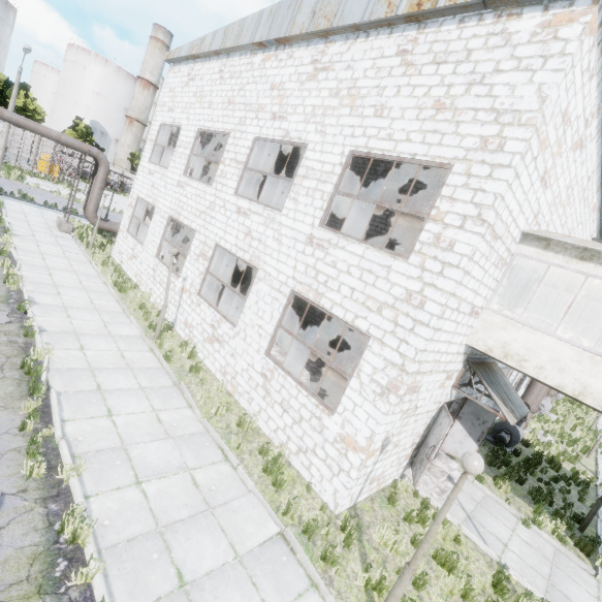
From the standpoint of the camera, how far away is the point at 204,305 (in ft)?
39.8

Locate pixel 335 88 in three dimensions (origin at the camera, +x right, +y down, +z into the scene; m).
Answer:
(0.96, -5.98, 9.26)

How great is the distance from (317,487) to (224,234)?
8532mm

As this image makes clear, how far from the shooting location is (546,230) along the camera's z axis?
29.8ft

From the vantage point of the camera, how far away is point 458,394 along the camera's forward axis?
10485mm

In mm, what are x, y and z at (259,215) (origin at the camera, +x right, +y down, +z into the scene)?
(-1345, -2789, 10722)

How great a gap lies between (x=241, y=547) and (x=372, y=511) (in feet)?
11.9

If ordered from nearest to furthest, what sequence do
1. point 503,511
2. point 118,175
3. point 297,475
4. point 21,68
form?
point 297,475 → point 503,511 → point 21,68 → point 118,175

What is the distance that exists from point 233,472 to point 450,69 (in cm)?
999

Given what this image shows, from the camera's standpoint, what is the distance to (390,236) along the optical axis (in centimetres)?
1790

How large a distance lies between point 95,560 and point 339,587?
4053 millimetres

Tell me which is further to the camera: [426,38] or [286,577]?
[426,38]

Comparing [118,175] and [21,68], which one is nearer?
[21,68]

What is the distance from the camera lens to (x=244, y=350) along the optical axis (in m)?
10.3

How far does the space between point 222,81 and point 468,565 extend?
17.6 m

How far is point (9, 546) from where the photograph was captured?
4.50 meters

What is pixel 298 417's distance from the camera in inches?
335

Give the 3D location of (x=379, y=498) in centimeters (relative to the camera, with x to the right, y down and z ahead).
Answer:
(203, 511, 860)

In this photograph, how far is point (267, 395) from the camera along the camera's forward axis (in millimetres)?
9345

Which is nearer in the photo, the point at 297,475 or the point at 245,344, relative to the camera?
the point at 297,475

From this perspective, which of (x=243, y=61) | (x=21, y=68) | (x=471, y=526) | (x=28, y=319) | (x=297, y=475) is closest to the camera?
(x=297, y=475)

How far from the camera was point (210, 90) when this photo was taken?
1416cm

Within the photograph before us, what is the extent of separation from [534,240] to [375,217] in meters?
11.4
